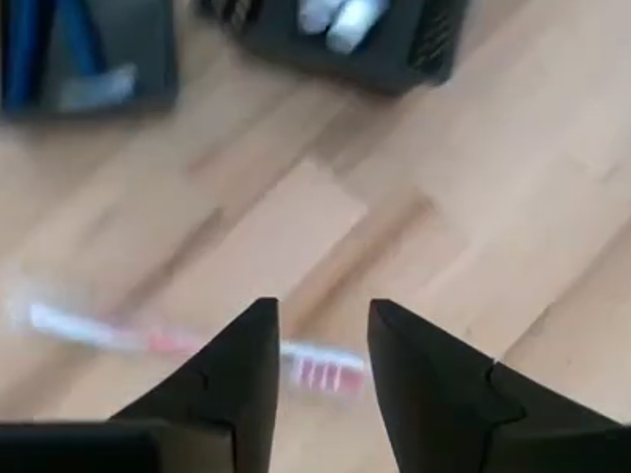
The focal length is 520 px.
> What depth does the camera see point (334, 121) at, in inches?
about 10.3 inches
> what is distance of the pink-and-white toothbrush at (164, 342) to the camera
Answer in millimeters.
about 242 millimeters
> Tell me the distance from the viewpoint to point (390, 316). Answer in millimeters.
about 96 millimeters
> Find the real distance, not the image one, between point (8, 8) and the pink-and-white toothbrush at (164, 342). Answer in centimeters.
about 19.2 centimeters
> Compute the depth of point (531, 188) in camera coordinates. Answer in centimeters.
about 26.2 centimeters
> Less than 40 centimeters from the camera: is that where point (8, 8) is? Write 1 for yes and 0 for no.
1
